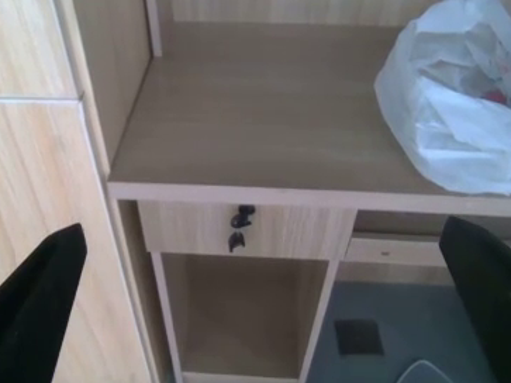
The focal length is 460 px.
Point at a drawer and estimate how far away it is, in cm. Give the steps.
Pixel: (292, 233)
Edges: (143, 225), (349, 235)
Apparent span = √((349 - 143)² + (235 - 225)²) = 206 px
Real span ≈ 28.6 cm
Distance = focal length × real span / apparent span = 460 × 28.6 / 206 = 63.9 cm
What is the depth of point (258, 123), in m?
0.651
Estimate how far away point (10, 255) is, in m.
0.679
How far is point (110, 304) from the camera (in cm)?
76.4
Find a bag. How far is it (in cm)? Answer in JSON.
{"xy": [473, 102], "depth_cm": 49.5}
